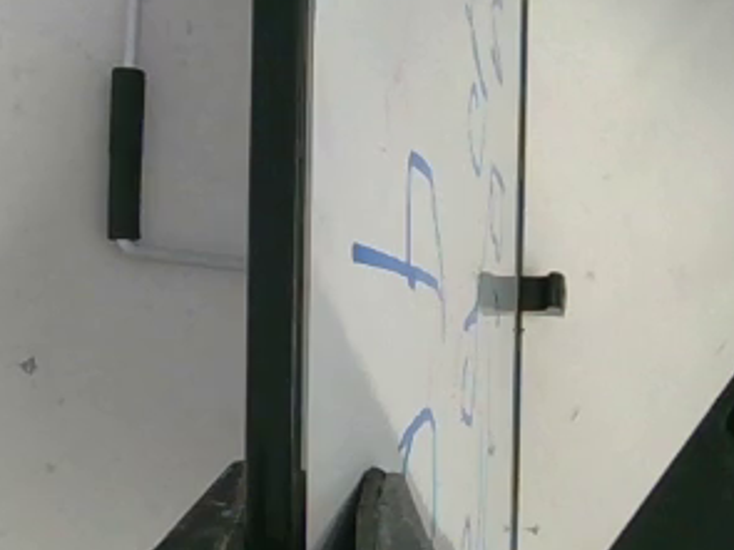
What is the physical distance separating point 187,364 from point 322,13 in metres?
0.24

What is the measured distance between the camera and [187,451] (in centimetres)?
34.3

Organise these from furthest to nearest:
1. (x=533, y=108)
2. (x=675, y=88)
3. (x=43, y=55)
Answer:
(x=675, y=88) > (x=533, y=108) > (x=43, y=55)

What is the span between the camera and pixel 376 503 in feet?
0.41

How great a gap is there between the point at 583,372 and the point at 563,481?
46mm

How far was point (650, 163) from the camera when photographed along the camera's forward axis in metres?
0.47

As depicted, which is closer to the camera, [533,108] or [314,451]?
[314,451]

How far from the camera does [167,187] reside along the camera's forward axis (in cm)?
34.5

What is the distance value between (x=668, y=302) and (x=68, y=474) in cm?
27.4

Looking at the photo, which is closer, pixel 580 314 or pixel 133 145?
pixel 133 145

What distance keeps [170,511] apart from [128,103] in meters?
0.13

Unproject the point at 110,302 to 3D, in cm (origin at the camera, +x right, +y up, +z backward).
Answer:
(-7.9, -0.9, -33.3)

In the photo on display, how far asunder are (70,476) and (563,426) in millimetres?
205

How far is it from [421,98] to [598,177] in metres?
0.29

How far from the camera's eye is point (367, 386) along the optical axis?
13.9 centimetres

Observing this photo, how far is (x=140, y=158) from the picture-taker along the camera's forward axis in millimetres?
341

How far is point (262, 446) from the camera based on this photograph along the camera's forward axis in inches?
4.32

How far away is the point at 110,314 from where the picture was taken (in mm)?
332

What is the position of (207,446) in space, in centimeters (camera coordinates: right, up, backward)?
(-5.2, -5.6, -34.7)

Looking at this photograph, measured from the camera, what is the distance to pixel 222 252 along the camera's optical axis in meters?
0.35

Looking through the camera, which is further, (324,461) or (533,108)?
(533,108)

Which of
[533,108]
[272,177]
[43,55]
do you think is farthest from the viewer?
[533,108]

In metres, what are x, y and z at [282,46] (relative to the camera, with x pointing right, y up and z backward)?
(-0.009, 0.023, -0.112)
